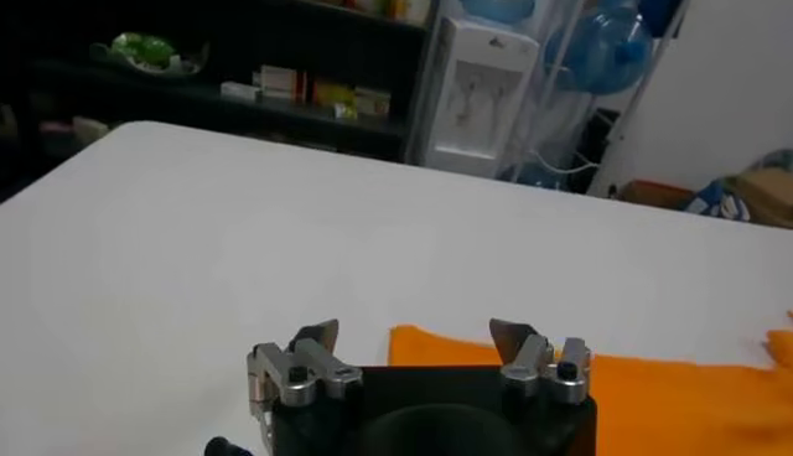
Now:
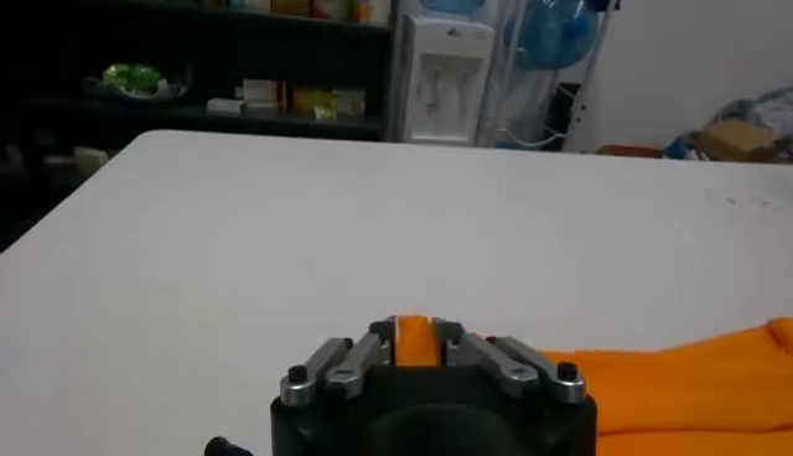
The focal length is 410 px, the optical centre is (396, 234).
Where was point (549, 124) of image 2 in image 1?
[582, 151]
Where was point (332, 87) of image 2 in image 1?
[356, 85]
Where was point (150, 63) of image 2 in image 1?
[164, 36]
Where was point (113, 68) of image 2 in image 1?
[123, 37]
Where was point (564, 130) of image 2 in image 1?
[597, 160]
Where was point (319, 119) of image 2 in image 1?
[338, 117]
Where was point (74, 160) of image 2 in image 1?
[73, 129]
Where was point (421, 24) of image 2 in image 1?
[462, 28]
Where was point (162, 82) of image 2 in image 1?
[175, 58]
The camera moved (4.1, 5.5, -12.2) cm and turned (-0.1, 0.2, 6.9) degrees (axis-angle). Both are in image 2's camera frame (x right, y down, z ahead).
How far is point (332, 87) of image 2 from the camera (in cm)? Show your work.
In image 1: (356, 85)
Lens distortion: small
With the camera's turn undone = (356, 85) rotated by (0.1, -0.2, -6.9) degrees = (337, 90)
Parallax in x = 337 - 332 = 5 px, too small to triangulate
Depth by eye ≈ 182.8 cm
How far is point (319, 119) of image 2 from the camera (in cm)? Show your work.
In image 1: (338, 117)
Lens distortion: small
With the camera's turn undone = (338, 117) rotated by (0.1, -0.2, -6.9) degrees = (323, 124)
Parallax in y = 124 - 119 = 5 px, too small to triangulate
Depth by eye ≈ 166.1 cm
